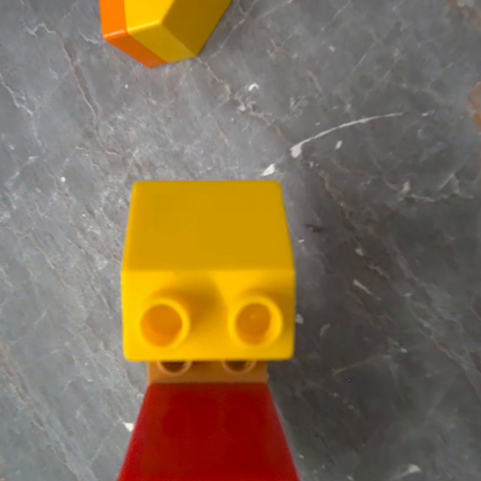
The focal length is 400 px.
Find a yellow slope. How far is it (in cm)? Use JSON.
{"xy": [208, 255], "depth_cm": 8.2}
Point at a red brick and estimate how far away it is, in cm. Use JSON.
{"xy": [208, 448], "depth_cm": 7.7}
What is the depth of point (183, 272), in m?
0.079
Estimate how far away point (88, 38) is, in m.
0.176
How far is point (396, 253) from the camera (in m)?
0.145
